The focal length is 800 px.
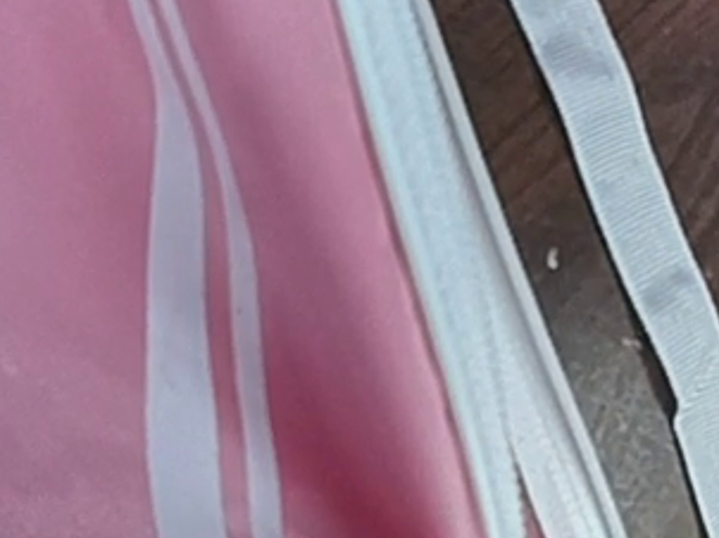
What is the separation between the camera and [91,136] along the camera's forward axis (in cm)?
12.8

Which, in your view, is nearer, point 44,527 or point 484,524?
point 484,524

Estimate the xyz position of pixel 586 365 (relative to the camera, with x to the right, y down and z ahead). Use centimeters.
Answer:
(4.5, 1.9, 15.4)

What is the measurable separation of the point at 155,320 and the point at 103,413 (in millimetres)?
18

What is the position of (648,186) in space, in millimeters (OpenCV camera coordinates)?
(61, -17, 161)

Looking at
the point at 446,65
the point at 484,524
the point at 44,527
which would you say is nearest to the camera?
the point at 484,524

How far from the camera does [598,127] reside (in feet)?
0.52

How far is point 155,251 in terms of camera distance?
0.13m

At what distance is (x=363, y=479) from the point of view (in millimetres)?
133

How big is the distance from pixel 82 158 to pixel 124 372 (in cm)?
3.5

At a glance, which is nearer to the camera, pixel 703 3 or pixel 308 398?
pixel 308 398

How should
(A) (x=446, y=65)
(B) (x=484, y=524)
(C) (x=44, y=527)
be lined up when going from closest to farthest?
(B) (x=484, y=524) < (C) (x=44, y=527) < (A) (x=446, y=65)

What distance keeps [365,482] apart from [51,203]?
0.229 ft

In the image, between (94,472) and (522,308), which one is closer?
(94,472)

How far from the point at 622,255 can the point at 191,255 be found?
8.6 centimetres

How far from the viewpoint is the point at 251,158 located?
131 millimetres

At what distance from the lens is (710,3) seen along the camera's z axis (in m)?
0.17

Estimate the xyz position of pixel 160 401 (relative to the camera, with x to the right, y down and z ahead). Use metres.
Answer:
(-0.033, 0.022, 0.129)

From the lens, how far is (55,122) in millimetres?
126

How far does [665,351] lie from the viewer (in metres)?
0.16

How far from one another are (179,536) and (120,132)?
6.7 centimetres

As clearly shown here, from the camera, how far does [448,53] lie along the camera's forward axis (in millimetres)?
151

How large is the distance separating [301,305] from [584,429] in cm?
6.4
